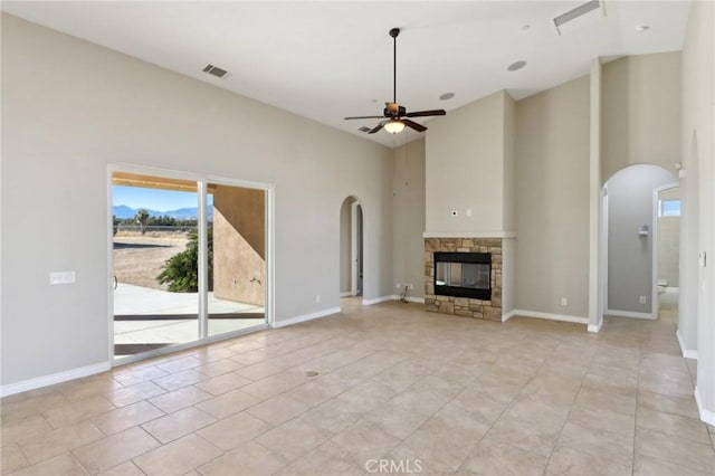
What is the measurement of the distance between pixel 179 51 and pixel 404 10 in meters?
2.69

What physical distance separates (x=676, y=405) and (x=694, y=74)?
3572mm

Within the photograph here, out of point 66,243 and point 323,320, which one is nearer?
point 66,243

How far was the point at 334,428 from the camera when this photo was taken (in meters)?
2.91

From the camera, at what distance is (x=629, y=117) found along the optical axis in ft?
19.7

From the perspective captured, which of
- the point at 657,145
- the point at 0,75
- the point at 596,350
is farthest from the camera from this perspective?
the point at 657,145

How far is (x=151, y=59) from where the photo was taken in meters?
4.46

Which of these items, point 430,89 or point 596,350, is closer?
point 596,350

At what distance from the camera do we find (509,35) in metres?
4.69

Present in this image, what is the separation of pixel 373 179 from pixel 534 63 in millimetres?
3857

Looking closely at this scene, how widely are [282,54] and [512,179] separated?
15.9ft

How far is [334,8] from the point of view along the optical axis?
12.3ft

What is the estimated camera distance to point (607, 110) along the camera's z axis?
620 centimetres

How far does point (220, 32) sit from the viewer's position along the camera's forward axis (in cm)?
398

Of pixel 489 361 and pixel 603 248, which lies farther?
pixel 603 248

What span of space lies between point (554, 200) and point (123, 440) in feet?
23.4

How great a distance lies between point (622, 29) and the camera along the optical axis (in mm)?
4988

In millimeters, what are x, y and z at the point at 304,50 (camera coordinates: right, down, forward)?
(-662, -2333, 4480)

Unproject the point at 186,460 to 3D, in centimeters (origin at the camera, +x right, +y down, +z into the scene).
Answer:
(-119, 154, 248)

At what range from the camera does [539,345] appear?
511cm

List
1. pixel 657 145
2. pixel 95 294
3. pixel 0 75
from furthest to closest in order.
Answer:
1. pixel 657 145
2. pixel 95 294
3. pixel 0 75

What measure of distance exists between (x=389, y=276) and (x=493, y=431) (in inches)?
238

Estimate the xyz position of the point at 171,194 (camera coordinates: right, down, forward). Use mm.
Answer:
(-2580, -597, 4984)
